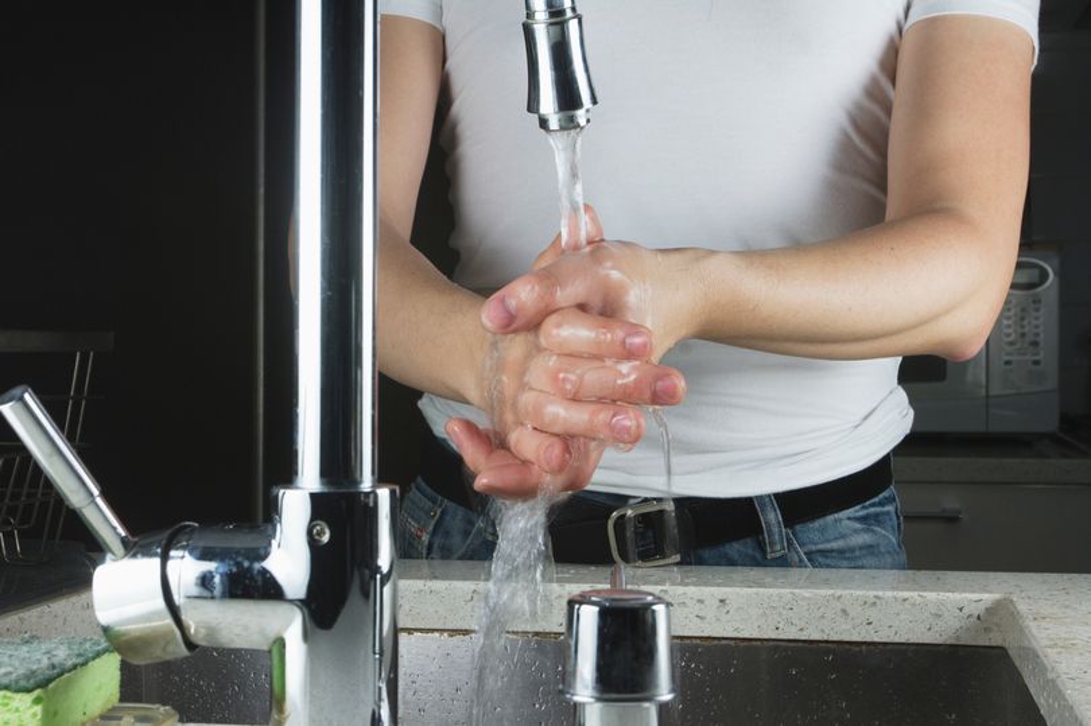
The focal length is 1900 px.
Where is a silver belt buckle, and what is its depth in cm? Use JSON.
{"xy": [649, 531], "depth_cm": 132.0}
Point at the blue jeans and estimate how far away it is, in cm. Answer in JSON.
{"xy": [773, 547], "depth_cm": 132.4}
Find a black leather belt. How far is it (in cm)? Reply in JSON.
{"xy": [691, 513], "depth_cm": 132.9}
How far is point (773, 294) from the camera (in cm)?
111.6
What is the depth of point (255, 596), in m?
0.772
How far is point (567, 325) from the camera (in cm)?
100.8
